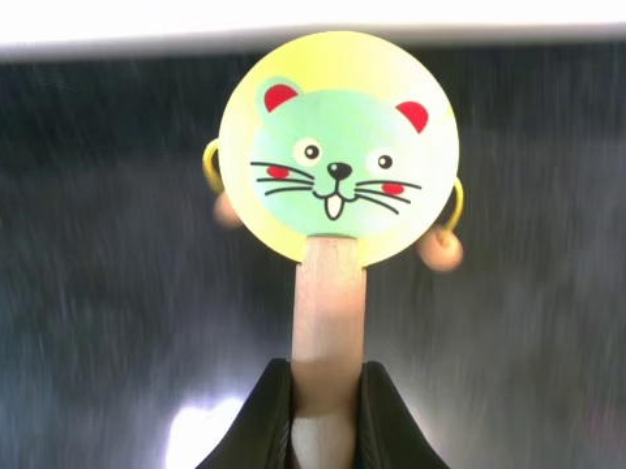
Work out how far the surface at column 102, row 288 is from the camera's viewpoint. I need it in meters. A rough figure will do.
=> around 0.22 m
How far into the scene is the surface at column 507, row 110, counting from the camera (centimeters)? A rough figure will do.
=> around 25 cm
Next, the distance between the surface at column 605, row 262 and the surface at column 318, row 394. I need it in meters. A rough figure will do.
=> around 0.23 m
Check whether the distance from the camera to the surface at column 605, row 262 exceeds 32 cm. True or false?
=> false
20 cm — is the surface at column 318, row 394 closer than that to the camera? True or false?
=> true
